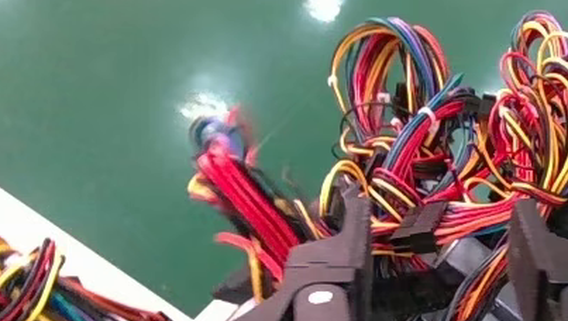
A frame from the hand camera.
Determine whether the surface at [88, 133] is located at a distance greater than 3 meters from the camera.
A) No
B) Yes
A) No
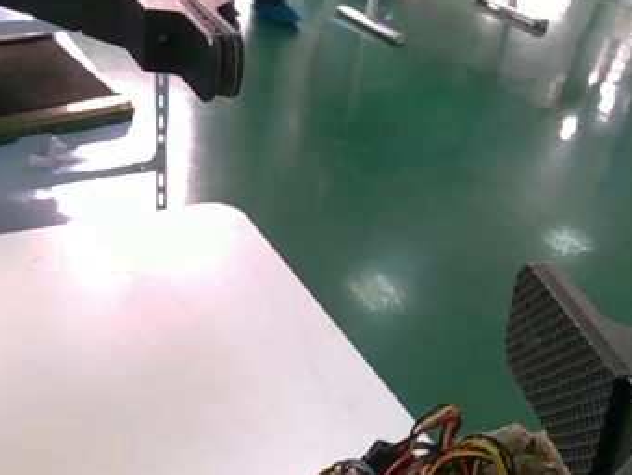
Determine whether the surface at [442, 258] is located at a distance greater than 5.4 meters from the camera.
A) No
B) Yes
A) No
